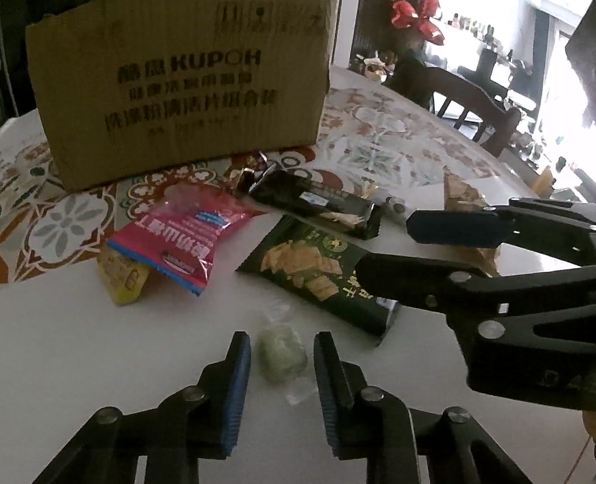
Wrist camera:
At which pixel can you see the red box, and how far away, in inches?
Not in the image
Need the closer of pixel 151,292 and the black bar wrapper located at 318,203 to the camera.
pixel 151,292
Where in the image can you see a pale green wrapped sweet?
281,357
what is distance of the cardboard box located at 181,92 to the camera
(in inches) Digits only.
7
Point to the pink packet, then give the depth in inches.
181,238, 5 inches
what depth is pixel 474,197 at
(in inches) Digits only.
7
How far is pixel 513,301 from pixel 444,300? (in inches) Digits only.
1
